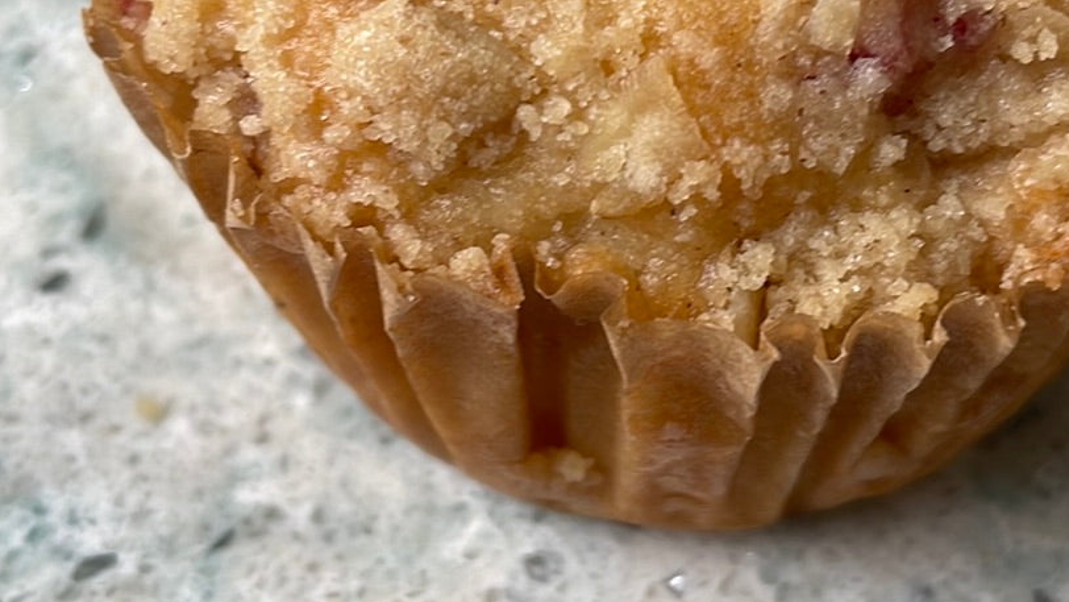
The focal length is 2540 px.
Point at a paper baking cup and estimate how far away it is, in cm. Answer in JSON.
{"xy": [586, 348], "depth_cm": 14.4}
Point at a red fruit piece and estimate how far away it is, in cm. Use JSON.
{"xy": [927, 27], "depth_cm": 14.1}
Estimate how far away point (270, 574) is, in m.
0.165
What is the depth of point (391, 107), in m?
0.136
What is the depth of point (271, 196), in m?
0.141
